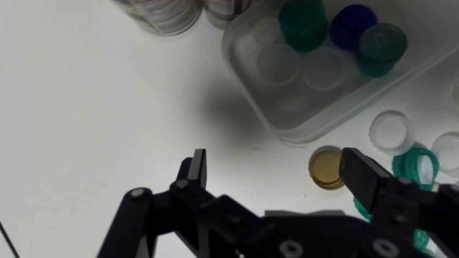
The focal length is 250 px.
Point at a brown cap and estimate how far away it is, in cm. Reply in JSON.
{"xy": [324, 168], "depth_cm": 25.0}
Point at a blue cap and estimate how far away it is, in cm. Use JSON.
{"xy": [353, 26], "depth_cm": 22.7}
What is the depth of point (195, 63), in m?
0.243
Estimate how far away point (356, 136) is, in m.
0.248
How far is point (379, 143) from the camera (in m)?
0.248
